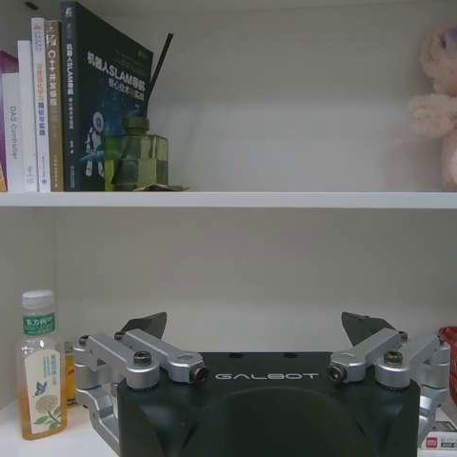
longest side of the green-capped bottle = 0.209 m
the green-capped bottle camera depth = 0.519 m
